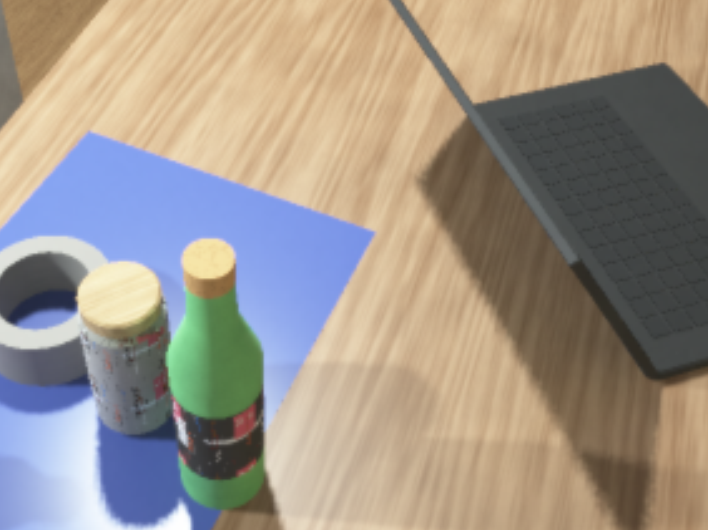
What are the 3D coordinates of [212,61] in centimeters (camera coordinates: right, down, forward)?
(-14.5, -20.8, 105.3)

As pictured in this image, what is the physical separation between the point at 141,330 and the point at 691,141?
56.6cm

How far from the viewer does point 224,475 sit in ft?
2.321

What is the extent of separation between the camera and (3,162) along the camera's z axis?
94.4cm

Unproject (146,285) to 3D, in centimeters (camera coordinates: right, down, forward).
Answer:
(-13.8, 1.4, 69.5)

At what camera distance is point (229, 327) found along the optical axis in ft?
2.016

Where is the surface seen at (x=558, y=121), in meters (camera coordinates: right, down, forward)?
(0.193, -0.135, 0.999)

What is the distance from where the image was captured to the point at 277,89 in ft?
3.378

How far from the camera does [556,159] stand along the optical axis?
3.168ft

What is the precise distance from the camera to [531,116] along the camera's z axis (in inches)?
39.43

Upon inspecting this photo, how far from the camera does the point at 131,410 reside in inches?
29.25

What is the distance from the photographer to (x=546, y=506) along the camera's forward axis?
2.497 ft

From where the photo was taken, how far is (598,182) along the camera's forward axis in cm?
95.0
